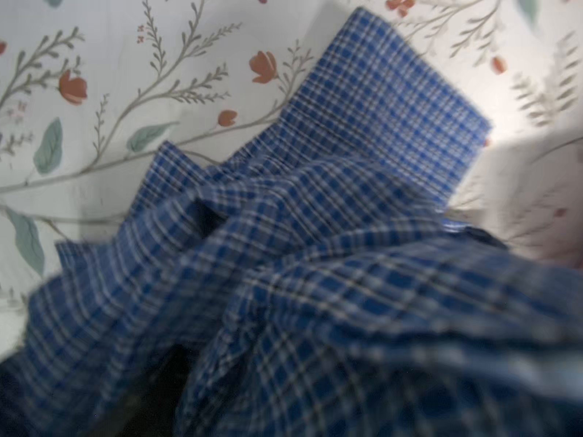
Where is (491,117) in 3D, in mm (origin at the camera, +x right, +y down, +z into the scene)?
(114, -54, 142)

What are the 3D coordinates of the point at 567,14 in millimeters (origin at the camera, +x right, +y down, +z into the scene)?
(151, -105, 137)

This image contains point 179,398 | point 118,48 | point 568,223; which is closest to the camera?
point 179,398

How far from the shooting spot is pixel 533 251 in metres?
0.15

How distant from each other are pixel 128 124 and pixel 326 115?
11.0 centimetres

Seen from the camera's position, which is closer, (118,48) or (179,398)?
(179,398)

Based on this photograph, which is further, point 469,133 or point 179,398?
point 469,133

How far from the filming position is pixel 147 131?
13.6 centimetres

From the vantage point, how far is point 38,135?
13.4 cm

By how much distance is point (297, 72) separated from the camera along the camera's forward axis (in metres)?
0.14

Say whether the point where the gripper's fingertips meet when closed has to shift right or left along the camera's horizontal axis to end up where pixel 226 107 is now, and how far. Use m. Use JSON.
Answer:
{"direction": "left", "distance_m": 0.033}

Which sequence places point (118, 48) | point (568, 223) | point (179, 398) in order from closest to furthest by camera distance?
1. point (179, 398)
2. point (118, 48)
3. point (568, 223)

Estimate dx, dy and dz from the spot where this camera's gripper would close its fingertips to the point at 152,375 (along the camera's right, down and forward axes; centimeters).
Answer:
(-4.2, -0.3, -1.6)

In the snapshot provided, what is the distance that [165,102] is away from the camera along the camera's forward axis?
0.14m

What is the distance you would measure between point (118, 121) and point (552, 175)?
0.825 ft

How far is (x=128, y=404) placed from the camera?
6.6 cm

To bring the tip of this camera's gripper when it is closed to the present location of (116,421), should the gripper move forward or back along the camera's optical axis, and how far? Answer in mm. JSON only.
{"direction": "back", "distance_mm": 31}

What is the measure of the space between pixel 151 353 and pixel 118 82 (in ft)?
0.44

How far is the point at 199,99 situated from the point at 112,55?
0.05 metres

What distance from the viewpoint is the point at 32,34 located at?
128 millimetres

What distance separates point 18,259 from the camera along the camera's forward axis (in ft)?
0.47

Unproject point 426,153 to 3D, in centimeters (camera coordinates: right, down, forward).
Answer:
(7.4, -3.3, 13.7)

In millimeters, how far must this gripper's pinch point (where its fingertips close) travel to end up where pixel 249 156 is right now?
96

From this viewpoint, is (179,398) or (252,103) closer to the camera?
(179,398)

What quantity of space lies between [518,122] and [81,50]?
0.808 ft

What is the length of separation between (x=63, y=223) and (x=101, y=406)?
0.12m

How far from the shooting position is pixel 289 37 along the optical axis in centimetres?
13.3
